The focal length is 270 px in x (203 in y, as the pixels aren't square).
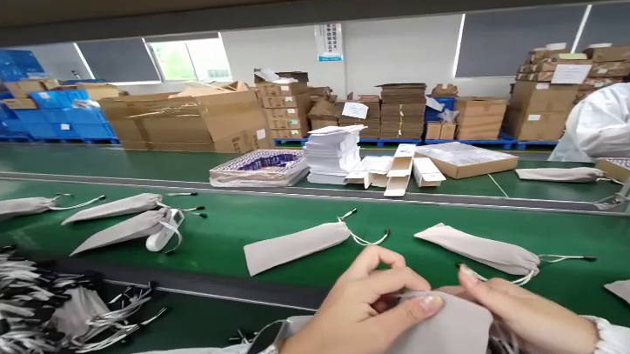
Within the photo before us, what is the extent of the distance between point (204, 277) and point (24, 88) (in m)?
7.439

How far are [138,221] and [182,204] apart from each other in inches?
7.56

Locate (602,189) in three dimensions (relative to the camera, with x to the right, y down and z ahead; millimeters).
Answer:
(725, 40, 590)

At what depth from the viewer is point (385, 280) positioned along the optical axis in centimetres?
18.4

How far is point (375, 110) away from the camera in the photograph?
318.4 centimetres

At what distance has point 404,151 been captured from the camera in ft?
2.334

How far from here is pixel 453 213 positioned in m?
0.541

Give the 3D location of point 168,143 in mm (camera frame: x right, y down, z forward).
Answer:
(-650, -200, 1329)

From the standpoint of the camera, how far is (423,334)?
0.561 ft

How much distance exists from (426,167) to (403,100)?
2.694m

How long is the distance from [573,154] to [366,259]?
112.9 centimetres

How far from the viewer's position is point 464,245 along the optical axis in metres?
0.403

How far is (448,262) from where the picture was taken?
403 millimetres

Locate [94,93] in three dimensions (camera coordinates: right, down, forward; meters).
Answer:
(-3.833, -1.952, 5.369)

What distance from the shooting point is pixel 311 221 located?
576 millimetres

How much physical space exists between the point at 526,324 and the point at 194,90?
1.497 metres

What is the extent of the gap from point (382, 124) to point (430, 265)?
3.042m

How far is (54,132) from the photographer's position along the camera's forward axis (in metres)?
6.785
